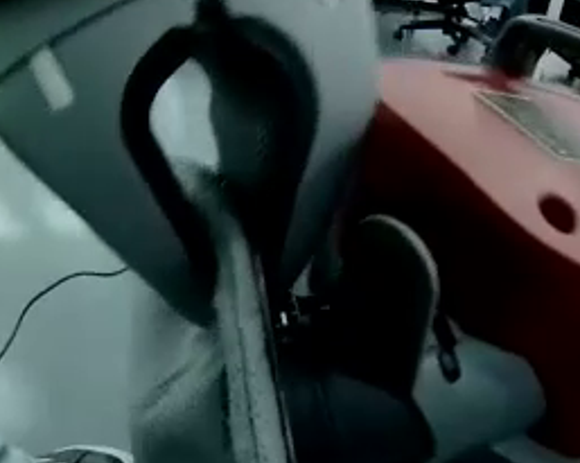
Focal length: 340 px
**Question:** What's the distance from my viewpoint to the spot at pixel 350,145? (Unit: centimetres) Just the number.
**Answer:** 10.0

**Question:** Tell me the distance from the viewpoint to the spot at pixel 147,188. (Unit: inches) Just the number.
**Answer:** 3.1

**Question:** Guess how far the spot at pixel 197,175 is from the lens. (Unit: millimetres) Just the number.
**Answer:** 123

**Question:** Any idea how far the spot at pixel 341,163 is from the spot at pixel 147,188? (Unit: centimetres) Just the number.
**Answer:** 5.2

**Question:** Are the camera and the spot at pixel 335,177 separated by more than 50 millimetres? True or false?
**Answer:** true

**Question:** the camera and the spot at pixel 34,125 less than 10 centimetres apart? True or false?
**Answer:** true

